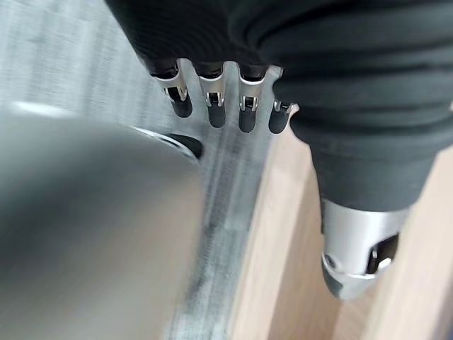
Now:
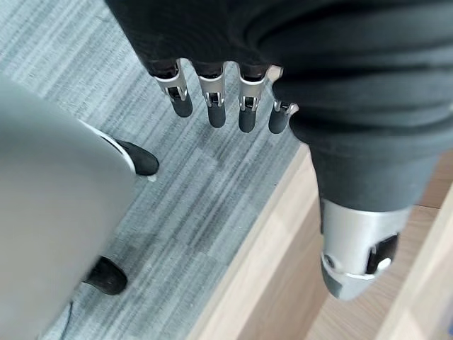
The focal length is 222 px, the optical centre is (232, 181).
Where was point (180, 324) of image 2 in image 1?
[222, 293]
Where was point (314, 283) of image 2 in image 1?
hidden
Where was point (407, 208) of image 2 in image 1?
on the gripper
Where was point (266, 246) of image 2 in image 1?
[277, 202]
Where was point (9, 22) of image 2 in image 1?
out of view
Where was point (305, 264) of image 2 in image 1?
hidden
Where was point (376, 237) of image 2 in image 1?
on the gripper
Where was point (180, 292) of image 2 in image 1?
[212, 267]
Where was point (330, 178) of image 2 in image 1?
on the gripper
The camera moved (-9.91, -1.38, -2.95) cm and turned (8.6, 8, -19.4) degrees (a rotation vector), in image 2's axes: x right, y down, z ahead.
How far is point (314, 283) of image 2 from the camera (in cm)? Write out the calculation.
Match in image 1: hidden, so can't triangulate
Depth by eye ≈ 70.9 cm
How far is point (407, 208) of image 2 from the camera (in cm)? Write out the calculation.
Match in image 1: it moves with the camera, so can't triangulate
Depth by eye ≈ 6.2 cm
